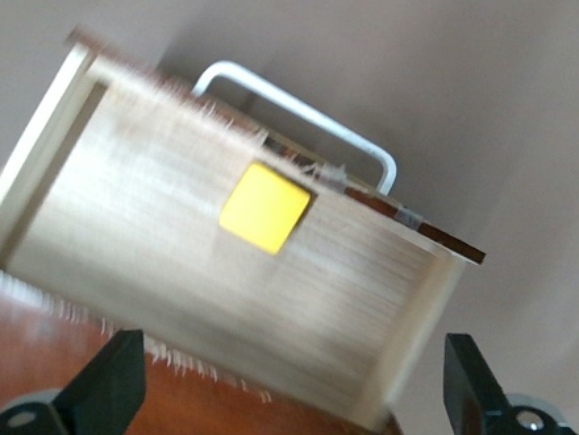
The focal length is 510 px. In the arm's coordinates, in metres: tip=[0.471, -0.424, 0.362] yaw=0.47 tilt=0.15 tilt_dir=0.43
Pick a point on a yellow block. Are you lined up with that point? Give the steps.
Yellow block: pixel (266, 204)
Spot straight below the gripper: (271, 207)
Error right in the picture: about -0.003 m
Error up in the picture: about 0.003 m
Picture right, in the arm's axes = (cos(yaw), sin(yaw)) = (cos(0.47), sin(0.47)) = (0.892, 0.453)
Picture up, in the arm's axes = (-sin(yaw), cos(yaw)) = (-0.453, 0.892)
Move = error right * picture right + error up * picture up = -0.003 * (0.892, 0.453) + 0.003 * (-0.453, 0.892) = (-0.004, 0.001) m
Target = tip + move = (0.471, -0.424) + (-0.004, 0.001) = (0.467, -0.423) m
Length of the move = sqrt((-0.004)^2 + 0.001^2) = 0.004 m
Lined up (within 0.02 m)? 0.004 < 0.02, so yes
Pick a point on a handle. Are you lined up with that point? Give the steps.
Handle: pixel (228, 70)
Spot straight below the gripper: (271, 207)
Error right in the picture: about -0.035 m
Error up in the picture: about 0.113 m
Picture right, in the arm's axes = (cos(yaw), sin(yaw)) = (cos(0.47), sin(0.47)) = (0.892, 0.453)
Picture up, in the arm's axes = (-sin(yaw), cos(yaw)) = (-0.453, 0.892)
Move = error right * picture right + error up * picture up = -0.035 * (0.892, 0.453) + 0.113 * (-0.453, 0.892) = (-0.082, 0.085) m
Target = tip + move = (0.471, -0.424) + (-0.082, 0.085) = (0.389, -0.339) m
Length of the move = sqrt((-0.082)^2 + 0.085^2) = 0.118 m
Lined up (within 0.02 m)? 0.118 >= 0.02, so no
